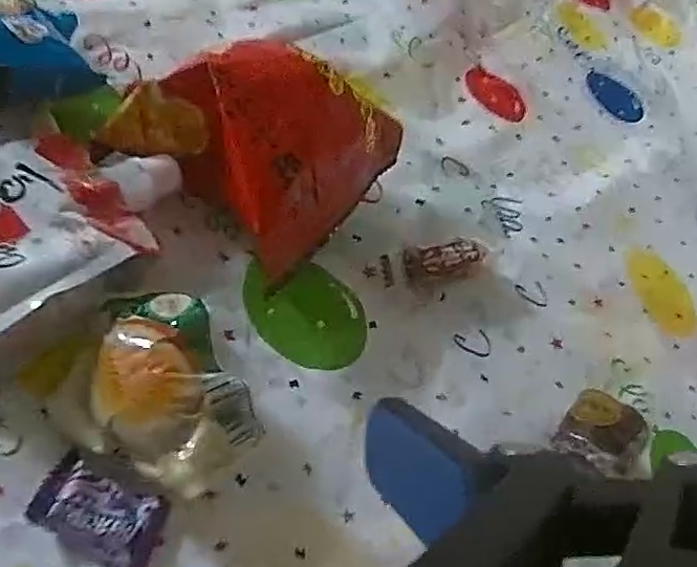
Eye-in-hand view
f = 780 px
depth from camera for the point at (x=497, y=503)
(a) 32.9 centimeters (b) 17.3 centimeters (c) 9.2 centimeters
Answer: (c) 9.2 centimeters
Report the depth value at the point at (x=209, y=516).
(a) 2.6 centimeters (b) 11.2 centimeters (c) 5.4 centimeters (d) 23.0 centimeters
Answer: (d) 23.0 centimeters
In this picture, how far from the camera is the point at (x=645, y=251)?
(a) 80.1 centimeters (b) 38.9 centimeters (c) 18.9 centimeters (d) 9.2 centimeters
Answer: (b) 38.9 centimeters
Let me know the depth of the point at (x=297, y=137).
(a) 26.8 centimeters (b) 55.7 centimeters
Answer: (a) 26.8 centimeters
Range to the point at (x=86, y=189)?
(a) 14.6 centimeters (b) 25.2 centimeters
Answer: (b) 25.2 centimeters
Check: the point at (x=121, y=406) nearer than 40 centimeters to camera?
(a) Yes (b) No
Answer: (a) Yes
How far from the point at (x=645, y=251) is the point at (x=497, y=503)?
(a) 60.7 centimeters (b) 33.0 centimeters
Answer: (b) 33.0 centimeters
